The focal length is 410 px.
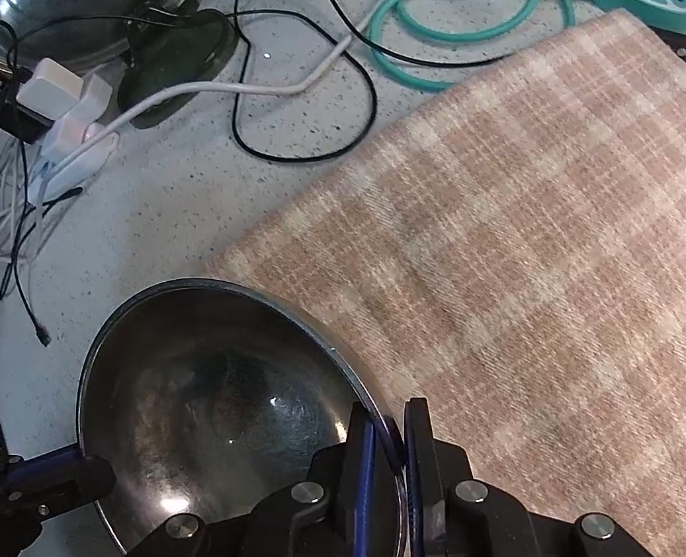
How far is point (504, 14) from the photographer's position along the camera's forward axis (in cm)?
23.8

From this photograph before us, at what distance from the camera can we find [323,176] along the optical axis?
8.31 inches

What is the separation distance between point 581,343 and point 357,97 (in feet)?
0.674

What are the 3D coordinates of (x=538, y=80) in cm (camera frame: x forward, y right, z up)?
(18.3, 10.1, 10.9)

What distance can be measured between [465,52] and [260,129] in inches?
5.99

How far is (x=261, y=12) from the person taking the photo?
11.72 inches

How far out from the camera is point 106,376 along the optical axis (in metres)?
0.153

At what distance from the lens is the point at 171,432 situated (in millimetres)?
164

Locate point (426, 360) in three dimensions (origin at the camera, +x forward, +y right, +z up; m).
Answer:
(0.179, 0.037, -0.037)

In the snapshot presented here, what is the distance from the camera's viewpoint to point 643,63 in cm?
16.9

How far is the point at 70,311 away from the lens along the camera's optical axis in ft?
1.023

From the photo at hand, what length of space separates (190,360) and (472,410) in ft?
0.412

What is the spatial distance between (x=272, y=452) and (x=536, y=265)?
0.140m

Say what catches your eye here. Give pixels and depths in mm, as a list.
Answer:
- white power strip (75, 131): 304 mm
- checked cloth (571, 244): 166 mm

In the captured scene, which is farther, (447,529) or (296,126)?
(296,126)

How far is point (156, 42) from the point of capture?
0.335 metres

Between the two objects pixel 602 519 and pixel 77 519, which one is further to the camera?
pixel 77 519

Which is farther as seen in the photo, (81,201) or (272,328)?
(81,201)
